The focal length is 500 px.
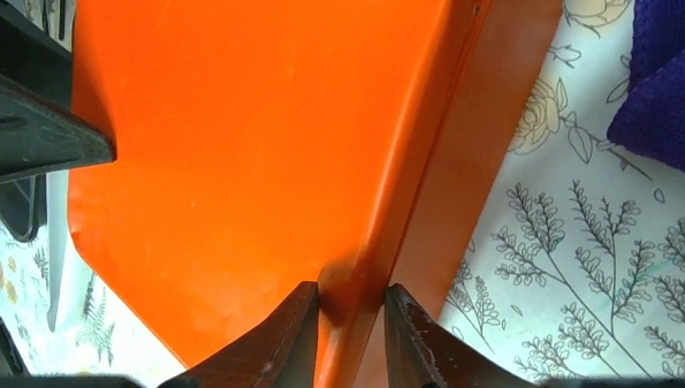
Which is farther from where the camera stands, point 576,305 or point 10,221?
point 10,221

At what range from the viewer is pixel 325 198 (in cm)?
14.0

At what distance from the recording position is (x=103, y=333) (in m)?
0.400

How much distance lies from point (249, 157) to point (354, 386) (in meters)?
0.080

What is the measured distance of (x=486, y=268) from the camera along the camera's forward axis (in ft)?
0.598

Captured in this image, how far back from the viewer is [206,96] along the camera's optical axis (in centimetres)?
17.1

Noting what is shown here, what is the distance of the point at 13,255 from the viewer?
516 millimetres

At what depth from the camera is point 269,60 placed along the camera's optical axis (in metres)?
0.150

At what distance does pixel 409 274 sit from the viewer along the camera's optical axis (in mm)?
153

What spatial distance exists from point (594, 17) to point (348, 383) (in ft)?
0.441

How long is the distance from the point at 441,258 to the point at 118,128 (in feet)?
0.479

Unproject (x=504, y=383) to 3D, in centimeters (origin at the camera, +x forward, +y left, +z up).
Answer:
(7.1, -2.4, -2.8)

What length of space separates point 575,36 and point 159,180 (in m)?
0.157

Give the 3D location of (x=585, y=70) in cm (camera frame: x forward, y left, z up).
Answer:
(15.5, -7.5, 3.8)

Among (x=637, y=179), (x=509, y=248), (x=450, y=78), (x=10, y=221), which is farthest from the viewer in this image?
(x=10, y=221)

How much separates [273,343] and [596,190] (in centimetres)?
11.7

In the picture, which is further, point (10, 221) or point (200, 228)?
point (10, 221)

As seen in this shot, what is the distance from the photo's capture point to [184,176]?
187mm

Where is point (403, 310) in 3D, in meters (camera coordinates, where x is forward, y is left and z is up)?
(0.112, -0.014, -0.027)

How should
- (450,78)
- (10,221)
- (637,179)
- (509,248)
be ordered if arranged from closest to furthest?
1. (450,78)
2. (637,179)
3. (509,248)
4. (10,221)

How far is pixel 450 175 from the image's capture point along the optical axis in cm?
14.4

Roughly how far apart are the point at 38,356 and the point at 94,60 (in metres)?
0.426

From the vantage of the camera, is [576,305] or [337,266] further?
[576,305]
